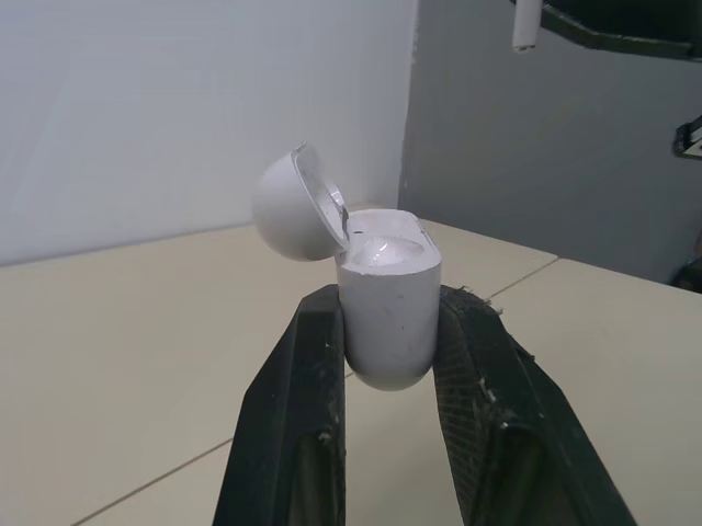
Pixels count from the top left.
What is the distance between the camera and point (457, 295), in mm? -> Roughly 86 mm
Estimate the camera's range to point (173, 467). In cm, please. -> Roughly 24.1 cm
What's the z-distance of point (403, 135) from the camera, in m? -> Roughly 0.896 m
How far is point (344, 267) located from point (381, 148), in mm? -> Roughly 820 mm
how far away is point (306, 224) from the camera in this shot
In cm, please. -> Roughly 7.7 cm
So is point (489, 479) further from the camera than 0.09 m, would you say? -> Nope
